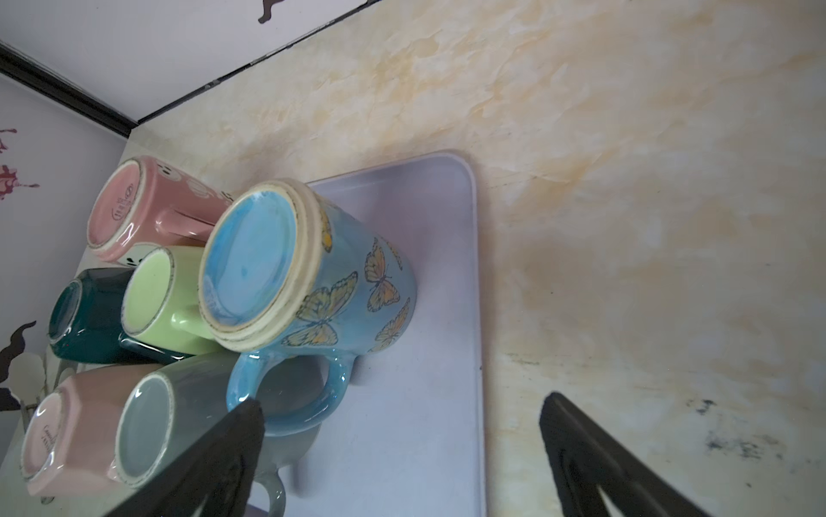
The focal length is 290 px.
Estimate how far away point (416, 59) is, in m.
0.304
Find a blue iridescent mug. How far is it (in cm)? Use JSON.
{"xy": [308, 284], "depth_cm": 12.8}
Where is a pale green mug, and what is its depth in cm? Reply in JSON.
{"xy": [161, 320], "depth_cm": 18.6}
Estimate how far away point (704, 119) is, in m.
0.178
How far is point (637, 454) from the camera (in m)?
0.149
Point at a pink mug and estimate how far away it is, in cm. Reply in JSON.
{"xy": [156, 207], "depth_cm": 22.0}
